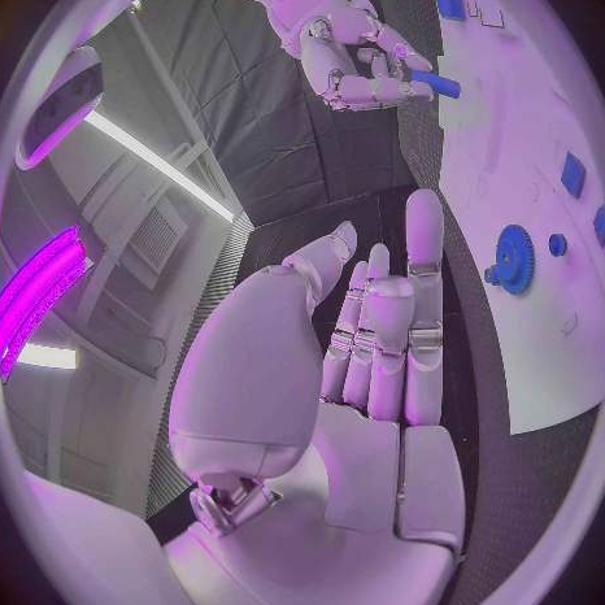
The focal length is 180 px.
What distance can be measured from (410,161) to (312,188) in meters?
0.831

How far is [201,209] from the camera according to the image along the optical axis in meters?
2.031

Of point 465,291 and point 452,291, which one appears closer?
point 465,291

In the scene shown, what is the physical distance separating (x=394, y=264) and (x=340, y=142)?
70.6cm

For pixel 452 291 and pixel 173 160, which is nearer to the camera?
pixel 452 291

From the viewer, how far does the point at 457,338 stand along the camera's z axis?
0.593 metres

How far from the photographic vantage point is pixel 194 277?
6.244 ft

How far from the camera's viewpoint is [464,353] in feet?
1.809

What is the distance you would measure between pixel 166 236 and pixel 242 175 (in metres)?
1.204

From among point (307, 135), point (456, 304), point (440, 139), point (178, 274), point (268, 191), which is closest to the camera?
point (440, 139)

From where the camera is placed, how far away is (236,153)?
104.4cm

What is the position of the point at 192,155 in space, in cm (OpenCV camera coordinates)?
(-126.5, -134.1, 153.1)

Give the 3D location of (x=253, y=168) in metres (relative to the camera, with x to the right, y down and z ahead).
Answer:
(-0.358, -0.781, 1.119)

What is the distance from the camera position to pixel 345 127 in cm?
85.8

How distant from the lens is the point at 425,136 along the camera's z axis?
0.953 ft

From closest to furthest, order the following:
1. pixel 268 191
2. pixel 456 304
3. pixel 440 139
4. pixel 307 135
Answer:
1. pixel 440 139
2. pixel 456 304
3. pixel 307 135
4. pixel 268 191

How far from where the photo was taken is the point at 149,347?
1424 millimetres

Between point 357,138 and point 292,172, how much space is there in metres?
0.479

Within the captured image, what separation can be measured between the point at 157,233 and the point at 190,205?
0.548m

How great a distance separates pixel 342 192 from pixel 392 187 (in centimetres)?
37.3

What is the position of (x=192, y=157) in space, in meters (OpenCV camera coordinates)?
(-1.254, -1.306, 1.528)

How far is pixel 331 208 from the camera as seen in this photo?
1.214 m

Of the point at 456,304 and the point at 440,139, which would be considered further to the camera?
the point at 456,304
